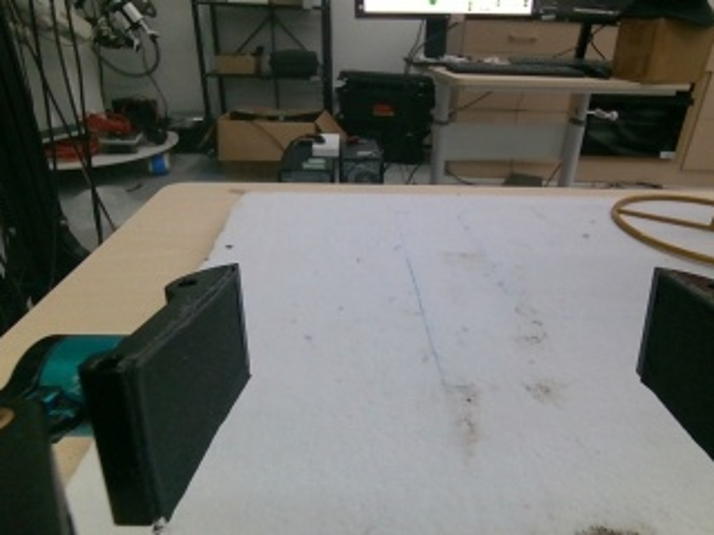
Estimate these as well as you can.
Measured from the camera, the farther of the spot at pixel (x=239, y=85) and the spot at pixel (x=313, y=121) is the spot at pixel (x=239, y=85).
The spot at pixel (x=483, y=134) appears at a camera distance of 1.8 metres.
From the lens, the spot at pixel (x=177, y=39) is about 2.9 metres away.
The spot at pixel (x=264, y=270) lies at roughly 0.3 metres from the camera.
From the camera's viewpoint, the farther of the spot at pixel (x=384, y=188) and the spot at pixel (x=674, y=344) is the spot at pixel (x=384, y=188).
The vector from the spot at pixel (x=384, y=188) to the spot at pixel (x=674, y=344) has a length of 0.4 metres.
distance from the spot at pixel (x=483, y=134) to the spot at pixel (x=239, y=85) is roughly 1.8 metres
